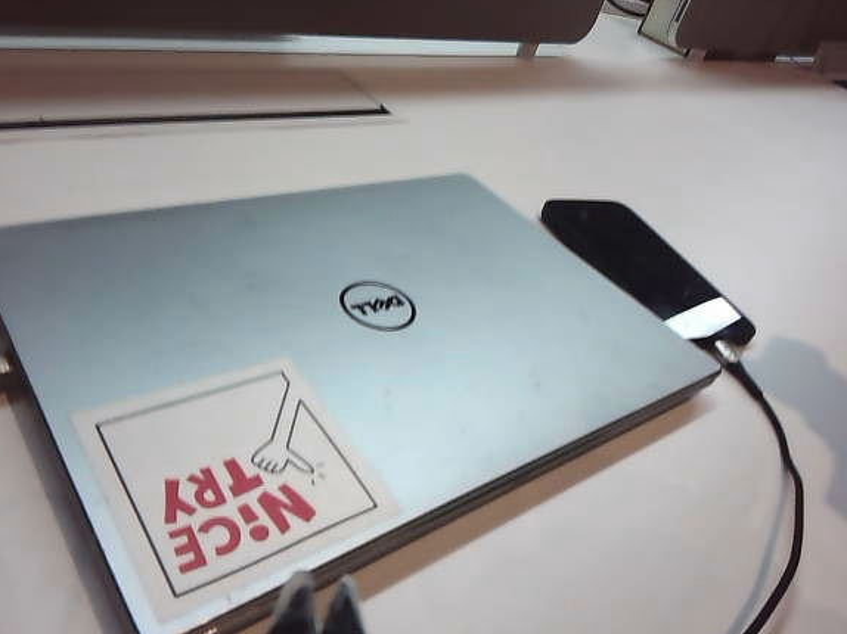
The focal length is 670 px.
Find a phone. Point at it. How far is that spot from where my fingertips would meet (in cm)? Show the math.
Where the fingertips would meet: at (321, 609), depth ≈ 9.5 cm
Phone: at (602, 232), depth ≈ 49.6 cm
Forward = object depth - fingertip depth = 49.6 - 9.5 = 40.1 cm
Right of the fingertips ≈ 16.8 cm
Down from the fingertips ≈ -11.8 cm
Total distance = sqrt(forward^2 + right^2 + down^2) = sqrt(40.1^2 + 16.8^2 + (-11.8)^2) = 45.0 cm
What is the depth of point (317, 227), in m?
0.39
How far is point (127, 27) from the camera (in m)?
0.57
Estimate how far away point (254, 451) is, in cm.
25.3
